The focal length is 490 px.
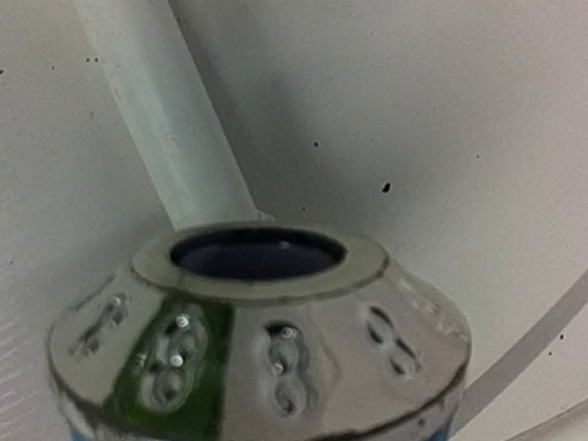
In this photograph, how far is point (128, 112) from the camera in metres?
0.13

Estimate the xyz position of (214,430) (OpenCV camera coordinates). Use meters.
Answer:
(-0.014, 0.037, 0.081)

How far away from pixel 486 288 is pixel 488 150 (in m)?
0.07

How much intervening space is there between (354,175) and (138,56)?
10.0 centimetres

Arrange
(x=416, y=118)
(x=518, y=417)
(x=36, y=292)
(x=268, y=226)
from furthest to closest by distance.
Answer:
(x=518, y=417)
(x=416, y=118)
(x=268, y=226)
(x=36, y=292)

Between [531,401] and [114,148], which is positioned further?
[531,401]

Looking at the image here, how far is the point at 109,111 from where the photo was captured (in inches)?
5.71

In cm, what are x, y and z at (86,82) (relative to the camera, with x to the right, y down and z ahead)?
(-6.4, -4.3, 14.0)

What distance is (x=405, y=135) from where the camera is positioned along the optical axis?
0.667 ft

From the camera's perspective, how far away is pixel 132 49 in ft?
0.40

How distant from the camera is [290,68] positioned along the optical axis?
0.570ft

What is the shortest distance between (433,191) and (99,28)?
0.15 m

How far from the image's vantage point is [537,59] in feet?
0.81

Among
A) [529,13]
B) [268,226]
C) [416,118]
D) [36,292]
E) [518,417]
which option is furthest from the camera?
[518,417]

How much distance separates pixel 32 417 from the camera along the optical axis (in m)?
0.14

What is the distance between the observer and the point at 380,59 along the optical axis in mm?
192

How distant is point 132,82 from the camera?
0.12 metres

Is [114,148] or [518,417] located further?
[518,417]

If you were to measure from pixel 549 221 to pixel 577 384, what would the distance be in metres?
0.15

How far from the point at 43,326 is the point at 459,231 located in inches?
7.22

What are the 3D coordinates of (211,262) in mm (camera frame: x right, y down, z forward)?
(-25, 13, 146)

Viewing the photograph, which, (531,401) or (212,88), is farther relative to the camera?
(531,401)

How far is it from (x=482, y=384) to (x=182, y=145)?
0.22 m
